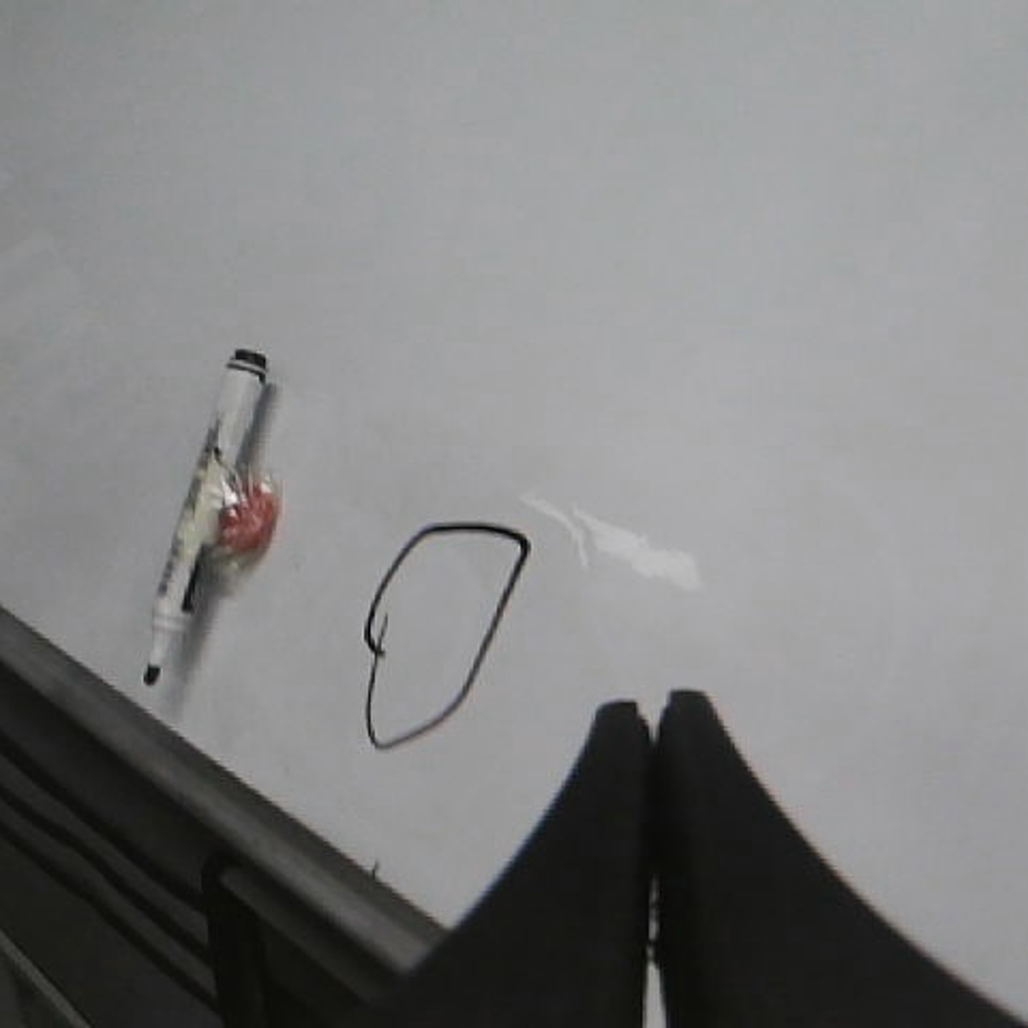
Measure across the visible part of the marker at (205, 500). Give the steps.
Actual span ≈ 13.5 cm
Edge pixels: (148, 684), (253, 351)
Span in the image = √((253 − 148)² + (684 − 351)²) = 349 px
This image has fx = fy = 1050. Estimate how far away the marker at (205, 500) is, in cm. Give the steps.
Distance from the camera = focal length × actual span / span in the image = 1050 × 13.5 / 349 = 40.6 cm
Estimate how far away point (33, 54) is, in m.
0.61
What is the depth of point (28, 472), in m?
0.52
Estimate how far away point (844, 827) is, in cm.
28.8
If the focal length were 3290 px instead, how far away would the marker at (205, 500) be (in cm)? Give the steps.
Distance from the camera = focal length × actual span / span in the image = 3290 × 13.5 / 349 = 127.3 cm
